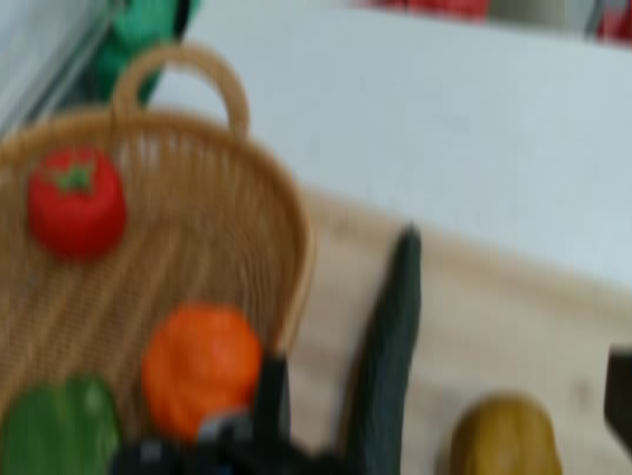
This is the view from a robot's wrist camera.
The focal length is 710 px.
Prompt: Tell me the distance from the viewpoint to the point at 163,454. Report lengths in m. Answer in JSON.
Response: {"result_m": 0.121}

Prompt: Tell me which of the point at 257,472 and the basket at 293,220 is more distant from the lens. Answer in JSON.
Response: {"result": "basket at 293,220"}

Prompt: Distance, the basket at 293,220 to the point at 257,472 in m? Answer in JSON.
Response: {"result_m": 0.382}

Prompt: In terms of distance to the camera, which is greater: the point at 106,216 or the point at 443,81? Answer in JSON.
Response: {"result": "point at 443,81"}

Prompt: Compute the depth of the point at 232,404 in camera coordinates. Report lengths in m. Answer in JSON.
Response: {"result_m": 0.411}

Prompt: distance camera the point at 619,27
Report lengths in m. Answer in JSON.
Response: {"result_m": 1.053}

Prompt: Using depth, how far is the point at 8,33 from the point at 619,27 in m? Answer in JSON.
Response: {"result_m": 0.828}

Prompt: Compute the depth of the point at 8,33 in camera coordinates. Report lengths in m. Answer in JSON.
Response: {"result_m": 0.686}

